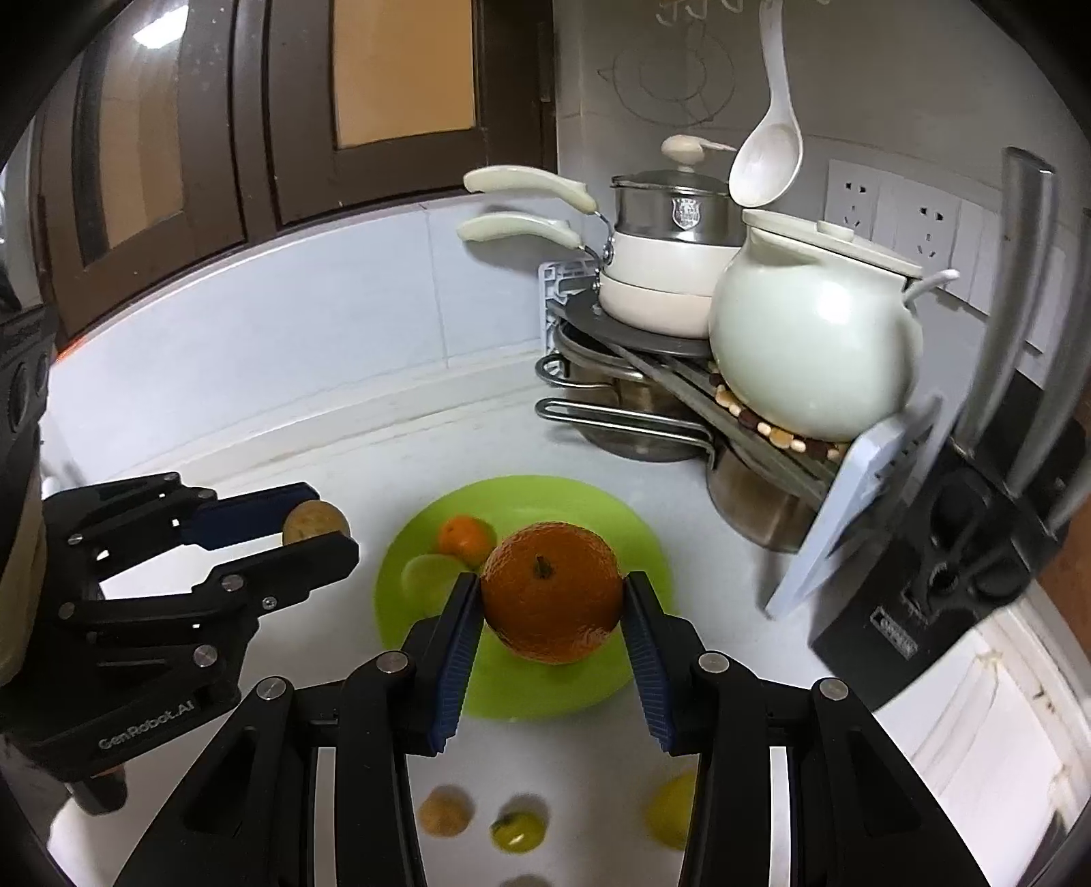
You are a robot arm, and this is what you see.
How far from the orange located at column 551, row 593 is the counter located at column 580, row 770? Answer in mm. Leave out the unit.
Answer: 188
Determine whether the orange is wider than 20 millimetres. Reply YES or NO.
Answer: YES.
Which one is less deep in the scene, the orange or the counter?
Answer: orange
